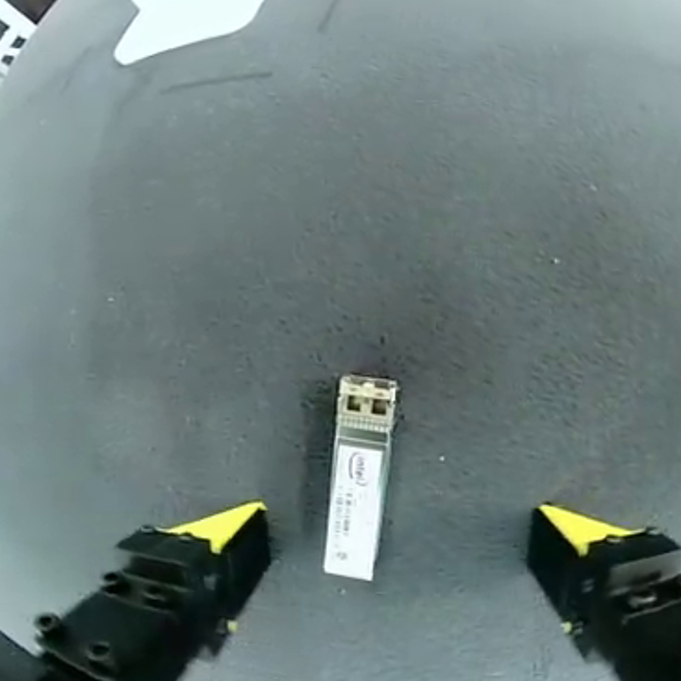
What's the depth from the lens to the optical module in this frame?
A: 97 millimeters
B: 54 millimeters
A
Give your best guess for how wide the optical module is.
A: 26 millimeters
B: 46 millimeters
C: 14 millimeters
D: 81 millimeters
C
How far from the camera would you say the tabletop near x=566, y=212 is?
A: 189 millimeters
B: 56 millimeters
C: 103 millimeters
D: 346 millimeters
C
